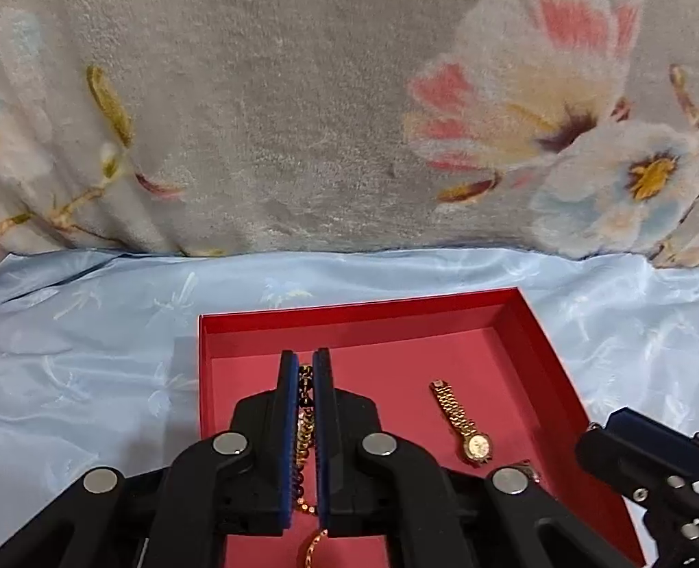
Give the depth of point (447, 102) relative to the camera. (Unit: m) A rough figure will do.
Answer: The camera's distance to point (447, 102) comes out to 0.28 meters.
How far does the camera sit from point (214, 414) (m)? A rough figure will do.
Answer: In this image, the depth of point (214, 414) is roughly 0.26 meters.
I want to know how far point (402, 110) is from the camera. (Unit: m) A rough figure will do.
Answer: In camera coordinates, point (402, 110) has a depth of 0.28 meters.
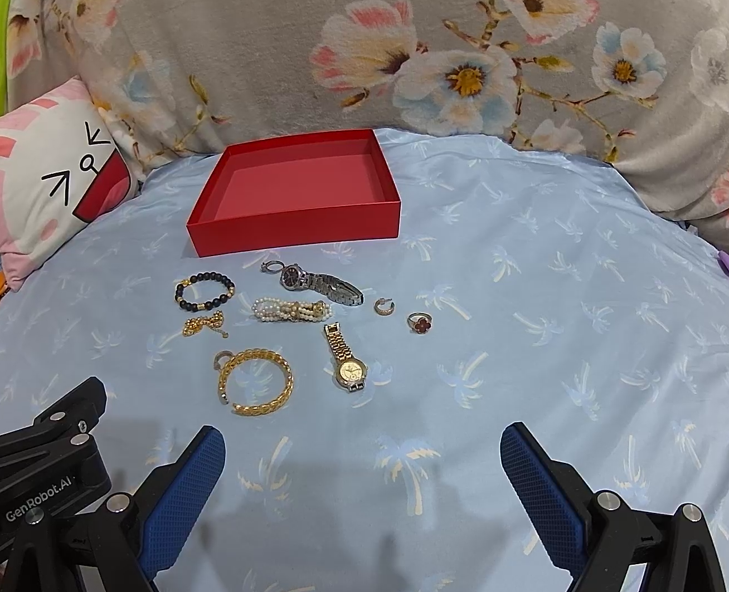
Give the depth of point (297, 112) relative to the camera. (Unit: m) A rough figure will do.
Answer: The camera's distance to point (297, 112) comes out to 0.58 meters.
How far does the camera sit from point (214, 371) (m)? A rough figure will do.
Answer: In this image, the depth of point (214, 371) is roughly 0.26 meters.
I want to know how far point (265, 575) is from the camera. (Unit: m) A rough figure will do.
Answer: In camera coordinates, point (265, 575) has a depth of 0.14 meters.
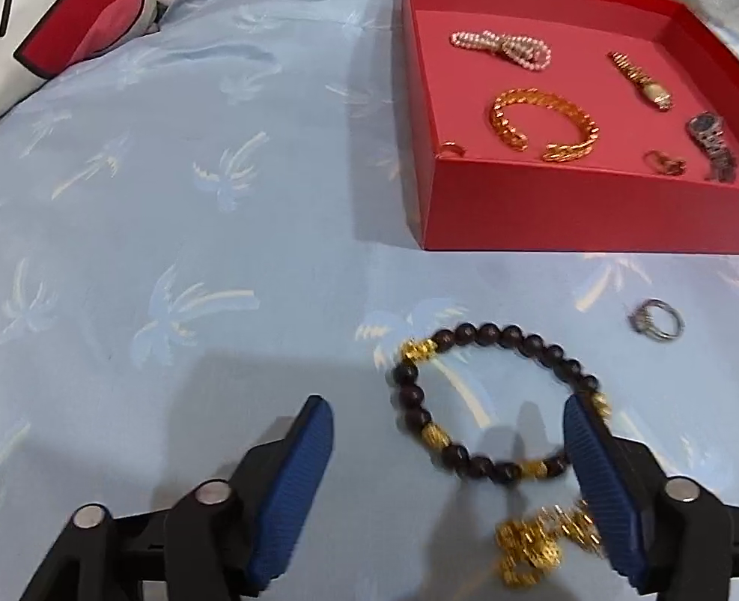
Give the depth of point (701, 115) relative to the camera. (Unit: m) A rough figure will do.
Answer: The camera's distance to point (701, 115) comes out to 0.23 meters.
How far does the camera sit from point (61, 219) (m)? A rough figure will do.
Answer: In this image, the depth of point (61, 219) is roughly 0.19 meters.
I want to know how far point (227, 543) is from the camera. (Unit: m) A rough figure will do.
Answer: In camera coordinates, point (227, 543) has a depth of 0.07 meters.
